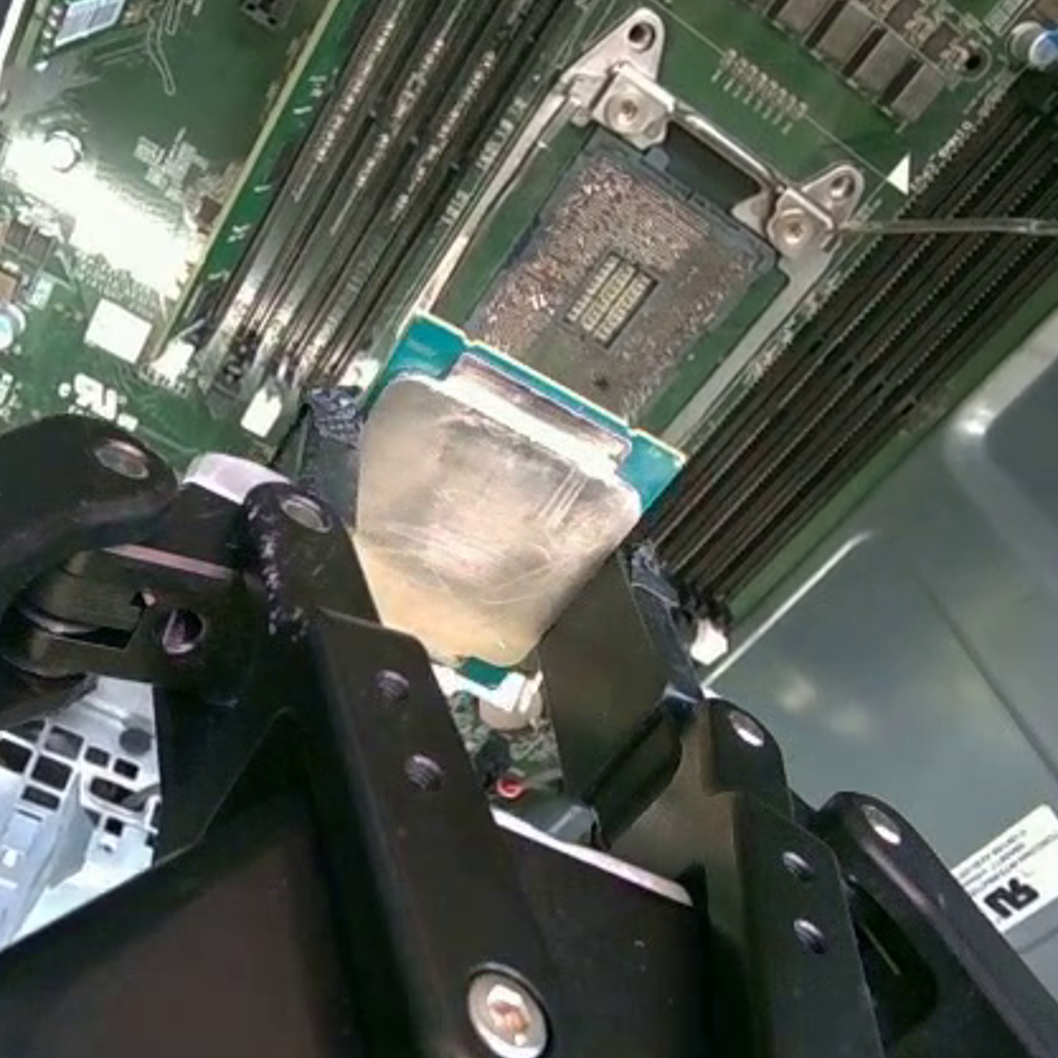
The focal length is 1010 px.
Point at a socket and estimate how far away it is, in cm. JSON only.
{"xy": [627, 285], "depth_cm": 22.9}
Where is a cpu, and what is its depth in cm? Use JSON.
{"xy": [490, 503], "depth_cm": 14.4}
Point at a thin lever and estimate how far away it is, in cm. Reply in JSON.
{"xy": [1018, 224], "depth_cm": 21.8}
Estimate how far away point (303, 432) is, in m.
0.138
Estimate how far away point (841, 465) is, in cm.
25.3
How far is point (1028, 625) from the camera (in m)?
0.206
